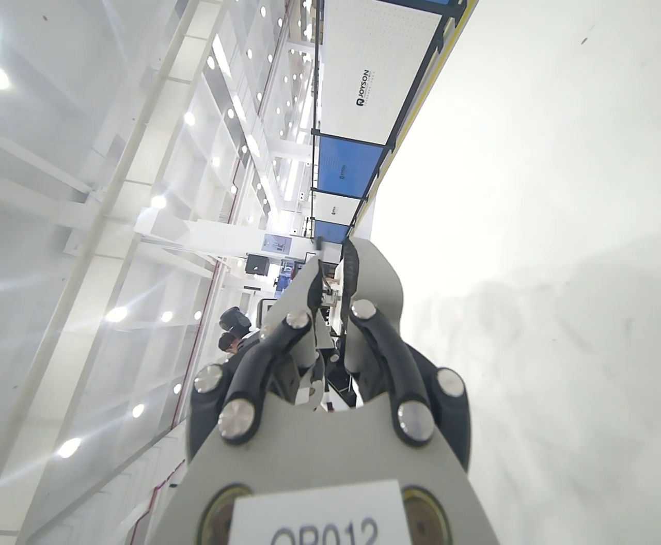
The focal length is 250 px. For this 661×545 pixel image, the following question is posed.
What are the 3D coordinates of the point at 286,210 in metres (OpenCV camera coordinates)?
(-1.378, -1.477, 6.850)

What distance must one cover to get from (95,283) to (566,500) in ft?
17.656

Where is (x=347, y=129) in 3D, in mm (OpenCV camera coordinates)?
(165, -1593, 2825)

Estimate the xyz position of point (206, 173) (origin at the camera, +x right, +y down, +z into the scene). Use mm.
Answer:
(-3399, -2357, 6186)

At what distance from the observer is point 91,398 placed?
13.408 ft

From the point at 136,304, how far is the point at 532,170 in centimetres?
629.9

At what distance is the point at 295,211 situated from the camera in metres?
6.853

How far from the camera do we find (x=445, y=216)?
0.946ft

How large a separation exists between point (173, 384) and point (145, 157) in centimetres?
574.9

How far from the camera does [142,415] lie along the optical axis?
17.503 feet

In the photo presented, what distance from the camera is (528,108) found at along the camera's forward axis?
0.188m

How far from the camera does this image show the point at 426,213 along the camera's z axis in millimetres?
347

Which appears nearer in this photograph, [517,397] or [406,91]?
[517,397]

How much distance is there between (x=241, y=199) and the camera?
261.28 inches

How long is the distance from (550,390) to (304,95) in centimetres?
821.3

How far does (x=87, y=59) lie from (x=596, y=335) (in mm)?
5857

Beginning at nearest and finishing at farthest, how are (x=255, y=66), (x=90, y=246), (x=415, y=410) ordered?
(x=415, y=410), (x=90, y=246), (x=255, y=66)

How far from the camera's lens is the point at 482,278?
208 mm

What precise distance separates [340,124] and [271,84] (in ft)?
17.528

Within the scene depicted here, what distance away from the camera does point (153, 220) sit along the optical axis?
4255 mm

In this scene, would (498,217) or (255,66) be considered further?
(255,66)

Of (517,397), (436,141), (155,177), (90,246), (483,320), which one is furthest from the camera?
(155,177)

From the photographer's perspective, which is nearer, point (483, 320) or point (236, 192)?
point (483, 320)
